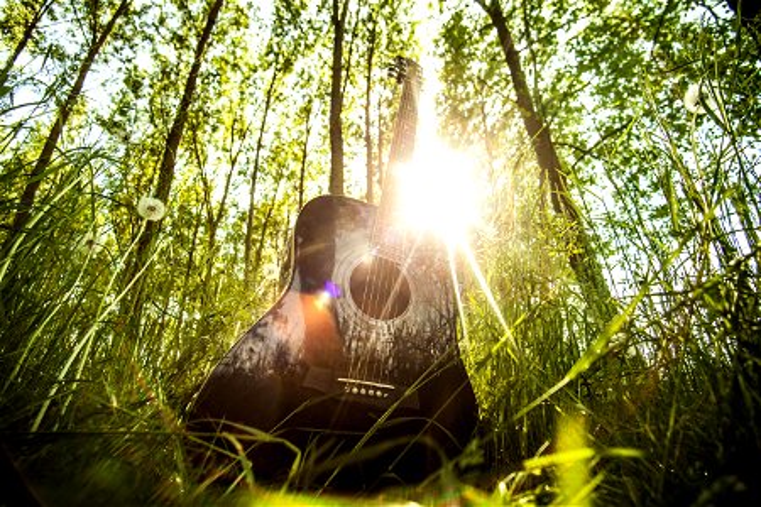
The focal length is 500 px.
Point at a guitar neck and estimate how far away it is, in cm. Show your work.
Position in the image: (399, 146)
Endpoints: (381, 237), (415, 63)
Size in pixels = √((415 − 381)² + (237 − 63)²) = 177 px
Physical size ≈ 54.1 cm
Distance from the camera = focal length × physical size ÷ size in pixels = 500 × 54.1 ÷ 177 = 152.8 cm
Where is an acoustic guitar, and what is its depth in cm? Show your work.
Position in the image: (350, 348)
Endpoints: (310, 487), (418, 68)
Size in pixels = √((418 − 310)² + (487 − 68)²) = 433 px
Physical size ≈ 87.3 cm
Distance from the camera = focal length × physical size ÷ size in pixels = 500 × 87.3 ÷ 433 = 100.8 cm
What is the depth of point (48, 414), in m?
0.581
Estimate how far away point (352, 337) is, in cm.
103.6
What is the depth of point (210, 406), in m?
0.926
